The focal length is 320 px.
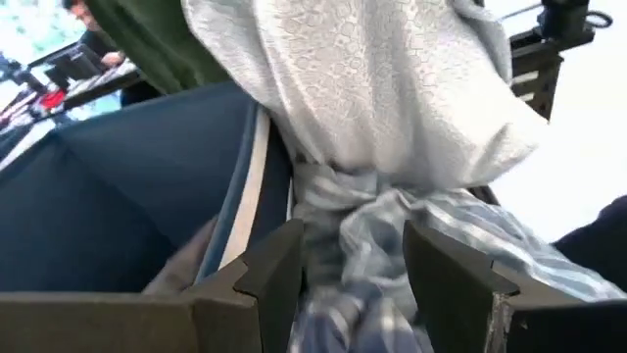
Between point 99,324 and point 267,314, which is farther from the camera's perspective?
point 267,314

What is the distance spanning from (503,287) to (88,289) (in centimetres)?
42.5

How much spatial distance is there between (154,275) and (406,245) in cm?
41.0

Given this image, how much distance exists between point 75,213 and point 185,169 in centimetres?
13.6

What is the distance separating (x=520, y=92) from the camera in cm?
61.5

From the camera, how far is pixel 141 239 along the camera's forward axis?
0.41m

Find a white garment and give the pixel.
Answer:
[372,88]

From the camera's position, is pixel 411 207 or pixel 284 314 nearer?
pixel 284 314

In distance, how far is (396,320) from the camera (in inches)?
6.56

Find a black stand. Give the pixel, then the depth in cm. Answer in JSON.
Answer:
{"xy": [539, 59], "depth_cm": 56.7}

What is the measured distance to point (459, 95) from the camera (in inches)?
7.76

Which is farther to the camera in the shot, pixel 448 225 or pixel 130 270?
pixel 130 270

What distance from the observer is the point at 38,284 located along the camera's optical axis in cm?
31.4

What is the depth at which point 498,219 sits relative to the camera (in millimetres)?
240

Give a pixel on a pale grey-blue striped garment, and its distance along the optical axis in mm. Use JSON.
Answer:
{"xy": [391, 235], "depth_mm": 242}

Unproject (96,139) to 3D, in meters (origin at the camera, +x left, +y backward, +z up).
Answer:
(0.237, -0.338, 0.042)

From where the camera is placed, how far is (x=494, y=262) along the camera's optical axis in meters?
0.07

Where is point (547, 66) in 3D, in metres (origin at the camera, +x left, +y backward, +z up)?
(-0.425, -0.577, 0.207)

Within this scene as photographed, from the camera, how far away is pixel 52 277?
0.32 meters

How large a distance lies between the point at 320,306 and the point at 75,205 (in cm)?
32.6
